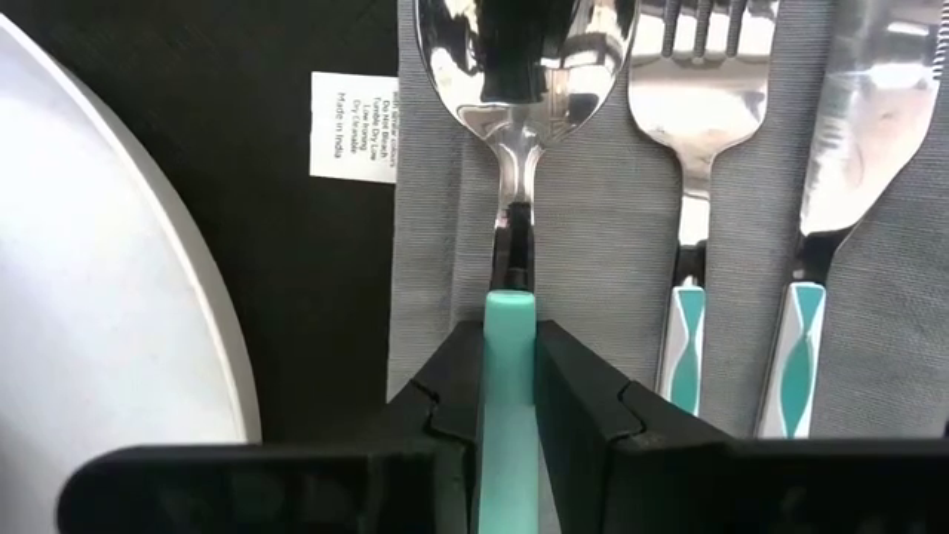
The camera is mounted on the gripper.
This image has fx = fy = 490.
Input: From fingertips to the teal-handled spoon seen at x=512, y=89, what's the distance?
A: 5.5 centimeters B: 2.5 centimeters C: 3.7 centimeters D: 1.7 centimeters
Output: A: 5.5 centimeters
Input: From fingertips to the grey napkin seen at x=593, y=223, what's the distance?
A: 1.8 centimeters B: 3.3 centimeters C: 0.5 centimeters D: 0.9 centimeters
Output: B: 3.3 centimeters
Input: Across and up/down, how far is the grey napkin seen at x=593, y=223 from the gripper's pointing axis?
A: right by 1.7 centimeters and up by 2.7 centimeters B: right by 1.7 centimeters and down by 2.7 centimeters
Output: A: right by 1.7 centimeters and up by 2.7 centimeters
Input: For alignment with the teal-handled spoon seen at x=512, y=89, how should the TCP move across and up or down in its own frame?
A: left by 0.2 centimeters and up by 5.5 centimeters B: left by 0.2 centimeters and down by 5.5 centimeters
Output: A: left by 0.2 centimeters and up by 5.5 centimeters
